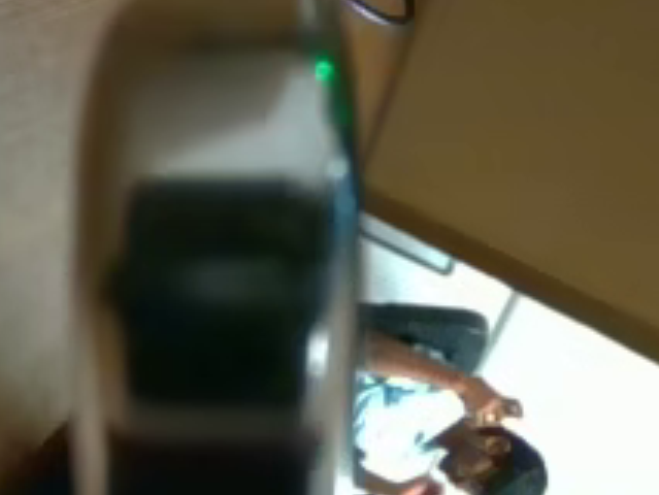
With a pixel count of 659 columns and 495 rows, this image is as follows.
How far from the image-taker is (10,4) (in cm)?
25.9

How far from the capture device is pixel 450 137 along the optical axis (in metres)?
0.895

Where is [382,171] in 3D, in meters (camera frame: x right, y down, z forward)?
(0.046, -0.067, 0.930)

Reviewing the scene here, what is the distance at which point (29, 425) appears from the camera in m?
0.387

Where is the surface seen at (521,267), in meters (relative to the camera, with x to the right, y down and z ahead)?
(0.168, 0.020, 0.907)

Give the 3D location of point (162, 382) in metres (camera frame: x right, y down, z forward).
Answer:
(-0.008, 0.007, 0.049)

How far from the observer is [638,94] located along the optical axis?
82.5cm

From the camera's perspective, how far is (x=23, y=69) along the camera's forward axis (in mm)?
277

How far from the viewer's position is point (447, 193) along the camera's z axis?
2.998 ft

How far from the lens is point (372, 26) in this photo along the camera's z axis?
69.3cm

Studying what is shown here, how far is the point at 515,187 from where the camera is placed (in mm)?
889

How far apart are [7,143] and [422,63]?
632 millimetres

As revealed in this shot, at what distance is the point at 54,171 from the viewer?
1.051 ft

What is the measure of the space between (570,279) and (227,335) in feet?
2.876
